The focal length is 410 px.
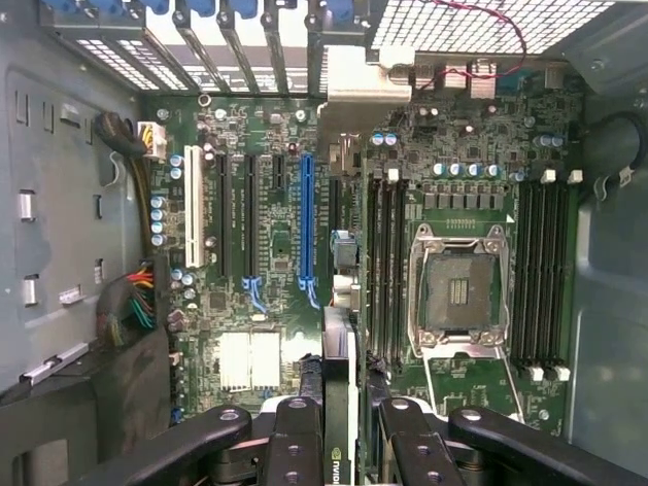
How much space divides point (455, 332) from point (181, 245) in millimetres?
217

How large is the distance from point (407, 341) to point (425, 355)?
18 millimetres

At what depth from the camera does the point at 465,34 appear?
235 mm

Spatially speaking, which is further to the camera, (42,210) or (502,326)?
(502,326)

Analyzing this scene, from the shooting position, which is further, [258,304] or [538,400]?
[538,400]

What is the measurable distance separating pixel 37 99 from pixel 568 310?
368mm

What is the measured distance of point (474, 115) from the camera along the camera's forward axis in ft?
0.99

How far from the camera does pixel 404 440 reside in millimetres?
88

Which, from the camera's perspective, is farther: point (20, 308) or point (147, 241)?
point (147, 241)

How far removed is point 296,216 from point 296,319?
78 mm

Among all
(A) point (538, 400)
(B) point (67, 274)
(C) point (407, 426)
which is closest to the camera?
(C) point (407, 426)

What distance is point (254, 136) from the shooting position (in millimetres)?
297

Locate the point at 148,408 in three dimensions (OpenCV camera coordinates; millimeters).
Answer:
(-108, 102, 247)

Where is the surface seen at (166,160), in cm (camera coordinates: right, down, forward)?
(-11.5, -6.0, 29.4)

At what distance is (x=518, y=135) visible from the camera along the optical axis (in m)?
0.30

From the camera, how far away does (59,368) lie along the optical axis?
195 millimetres

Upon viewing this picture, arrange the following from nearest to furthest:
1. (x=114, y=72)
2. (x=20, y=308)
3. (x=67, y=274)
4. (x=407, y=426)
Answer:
(x=407, y=426) → (x=20, y=308) → (x=67, y=274) → (x=114, y=72)

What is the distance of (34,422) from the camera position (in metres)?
0.17

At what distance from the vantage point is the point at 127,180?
0.28 m

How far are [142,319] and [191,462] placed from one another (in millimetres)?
212

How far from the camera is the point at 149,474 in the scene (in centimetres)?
7.5

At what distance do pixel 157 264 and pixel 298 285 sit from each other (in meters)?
0.10

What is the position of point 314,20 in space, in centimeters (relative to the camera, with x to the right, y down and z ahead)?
(-0.4, -10.4, 18.8)
